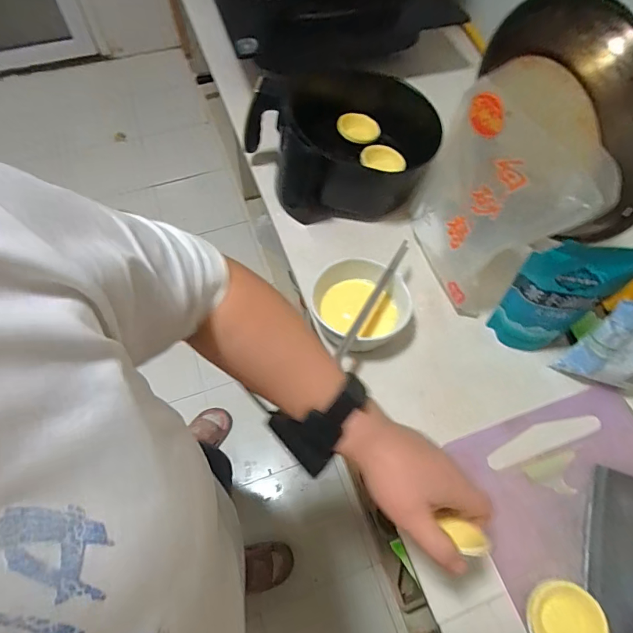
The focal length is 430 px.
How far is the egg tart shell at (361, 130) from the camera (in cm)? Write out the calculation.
Opposite edges: (336, 129), (380, 129)
Actual size ≈ 7.1 cm
Size in the image = 380 - 336 = 44 px
Distance from the camera = focal length * actual size / size in the image = 430 * 7.1 / 44 = 69.4 cm
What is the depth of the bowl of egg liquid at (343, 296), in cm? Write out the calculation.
Opposite edges: (310, 305), (412, 305)
Actual size ≈ 13.3 cm
Size in the image = 412 - 310 = 102 px
Distance from the camera = focal length * actual size / size in the image = 430 * 13.3 / 102 = 56.1 cm
